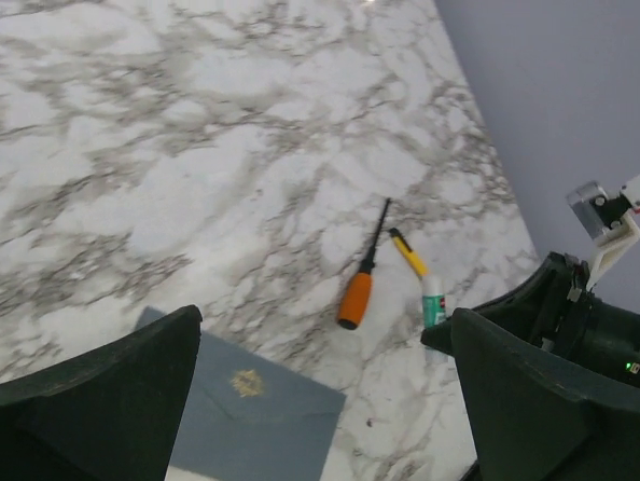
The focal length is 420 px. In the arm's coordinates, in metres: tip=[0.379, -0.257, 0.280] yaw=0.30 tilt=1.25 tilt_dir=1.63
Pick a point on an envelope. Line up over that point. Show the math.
Envelope: at (258, 425)
Going straight down, the gripper lands at: (156, 360)
Offset right in the image: about 0.096 m
Offset up in the image: about -0.055 m
Image right, in the arm's axes = (cos(yaw), sin(yaw)) = (cos(0.30), sin(0.30)) = (0.955, 0.296)
Image up, in the arm's axes = (-sin(yaw), cos(yaw)) = (-0.296, 0.955)
Move = offset right * image right + offset up * image up = 0.096 * (0.955, 0.296) + (-0.055) * (-0.296, 0.955) = (0.108, -0.024) m
New position = tip + move = (0.379, -0.257) + (0.108, -0.024) = (0.487, -0.281) m
Length of the move = sqrt(0.108^2 + (-0.024)^2) = 0.111 m
Already lined up (within 0.02 m)? 0.111 >= 0.02, so no
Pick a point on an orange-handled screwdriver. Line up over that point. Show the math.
Orange-handled screwdriver: at (353, 306)
Going straight down, the gripper lands at: (156, 360)
Offset right in the image: about 0.187 m
Offset up in the image: about 0.064 m
Image right, in the arm's axes = (cos(yaw), sin(yaw)) = (cos(0.30), sin(0.30)) = (0.955, 0.296)
Image up, in the arm's axes = (-sin(yaw), cos(yaw)) = (-0.296, 0.955)
Move = offset right * image right + offset up * image up = 0.187 * (0.955, 0.296) + 0.064 * (-0.296, 0.955) = (0.160, 0.116) m
New position = tip + move = (0.379, -0.257) + (0.160, 0.116) = (0.539, -0.141) m
Length of the move = sqrt(0.160^2 + 0.116^2) = 0.198 m
Already lined up (within 0.02 m)? 0.198 >= 0.02, so no
